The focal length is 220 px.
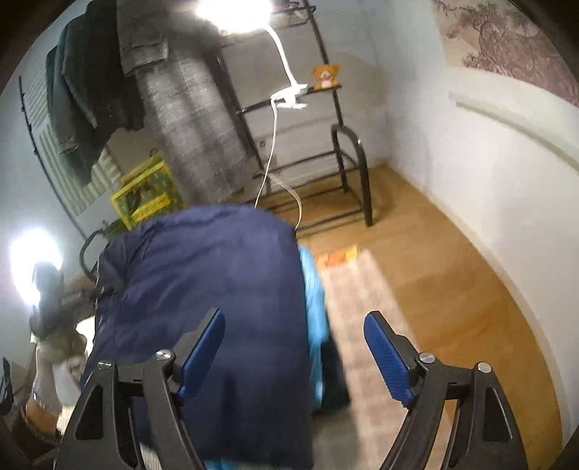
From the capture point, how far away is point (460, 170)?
2.042 feet

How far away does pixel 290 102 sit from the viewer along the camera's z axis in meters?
0.56

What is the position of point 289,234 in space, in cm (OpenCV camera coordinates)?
(-0.1, -1.8, 28.7)

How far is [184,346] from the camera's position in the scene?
0.08 metres

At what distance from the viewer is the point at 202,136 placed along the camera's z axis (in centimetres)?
57.9

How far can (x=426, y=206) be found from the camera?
2.869 feet

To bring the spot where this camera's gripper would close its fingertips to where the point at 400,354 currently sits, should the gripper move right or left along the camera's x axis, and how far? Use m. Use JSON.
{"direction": "right", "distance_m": 0.042}

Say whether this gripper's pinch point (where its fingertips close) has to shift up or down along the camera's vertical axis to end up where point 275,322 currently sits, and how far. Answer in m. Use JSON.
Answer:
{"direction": "down", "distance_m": 0.026}

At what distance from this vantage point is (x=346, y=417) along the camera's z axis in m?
0.20

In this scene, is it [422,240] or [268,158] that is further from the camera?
[268,158]

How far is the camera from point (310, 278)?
241mm

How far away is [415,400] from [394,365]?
2.1 centimetres

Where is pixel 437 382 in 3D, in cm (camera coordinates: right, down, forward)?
(5.0, 4.6, 5.4)

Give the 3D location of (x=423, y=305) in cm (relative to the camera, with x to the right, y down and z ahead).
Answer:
(39.9, 17.1, 57.1)

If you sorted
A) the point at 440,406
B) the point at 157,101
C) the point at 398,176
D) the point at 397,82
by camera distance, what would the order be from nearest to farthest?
the point at 440,406 < the point at 157,101 < the point at 397,82 < the point at 398,176

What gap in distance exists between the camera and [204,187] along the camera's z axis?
25.03 inches

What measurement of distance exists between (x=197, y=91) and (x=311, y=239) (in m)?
0.70

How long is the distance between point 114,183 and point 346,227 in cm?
105.3

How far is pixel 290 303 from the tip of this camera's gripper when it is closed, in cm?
7.0

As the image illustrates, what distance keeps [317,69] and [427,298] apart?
829 millimetres

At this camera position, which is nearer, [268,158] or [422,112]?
[422,112]

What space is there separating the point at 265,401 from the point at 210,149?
674 millimetres

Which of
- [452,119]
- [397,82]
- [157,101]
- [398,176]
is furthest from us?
[398,176]

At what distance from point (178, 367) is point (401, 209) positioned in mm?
1018

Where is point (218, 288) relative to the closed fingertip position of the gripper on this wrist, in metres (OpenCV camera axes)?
(-0.075, 0.004, 0.091)

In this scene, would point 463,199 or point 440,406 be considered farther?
point 463,199

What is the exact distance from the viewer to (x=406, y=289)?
62.9 cm
